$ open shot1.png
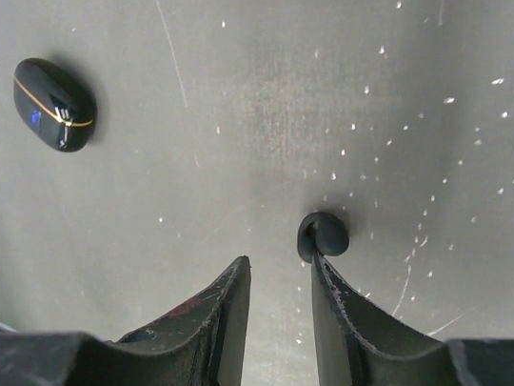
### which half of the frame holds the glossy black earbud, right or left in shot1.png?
left

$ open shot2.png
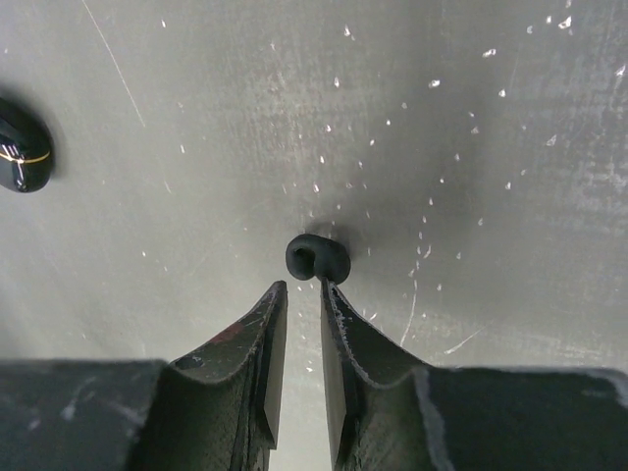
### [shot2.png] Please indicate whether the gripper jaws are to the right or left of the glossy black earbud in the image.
right

